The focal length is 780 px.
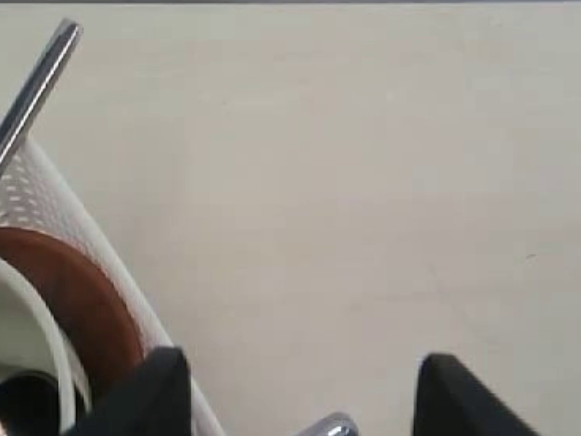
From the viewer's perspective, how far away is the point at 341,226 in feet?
1.29

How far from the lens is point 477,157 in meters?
0.42

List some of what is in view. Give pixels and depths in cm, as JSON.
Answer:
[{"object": "brown plate", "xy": [73, 307], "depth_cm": 29.3}]

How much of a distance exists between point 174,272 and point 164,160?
0.07 meters

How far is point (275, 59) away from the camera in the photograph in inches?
17.57

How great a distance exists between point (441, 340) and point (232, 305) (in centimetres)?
9.9

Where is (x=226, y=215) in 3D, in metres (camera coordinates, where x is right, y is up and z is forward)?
(-0.033, 0.001, 0.394)

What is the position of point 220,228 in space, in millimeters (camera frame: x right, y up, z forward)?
(-35, -5, 390)

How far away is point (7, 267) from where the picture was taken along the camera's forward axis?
0.25 m

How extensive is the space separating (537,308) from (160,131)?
213 millimetres

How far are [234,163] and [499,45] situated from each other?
0.18m

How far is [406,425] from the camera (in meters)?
0.34

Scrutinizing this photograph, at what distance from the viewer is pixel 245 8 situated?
0.47m

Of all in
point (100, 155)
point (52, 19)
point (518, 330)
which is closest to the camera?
point (518, 330)

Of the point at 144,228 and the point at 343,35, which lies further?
the point at 343,35

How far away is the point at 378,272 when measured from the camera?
0.38 metres

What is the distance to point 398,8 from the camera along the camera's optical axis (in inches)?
18.54

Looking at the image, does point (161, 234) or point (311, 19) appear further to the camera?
point (311, 19)
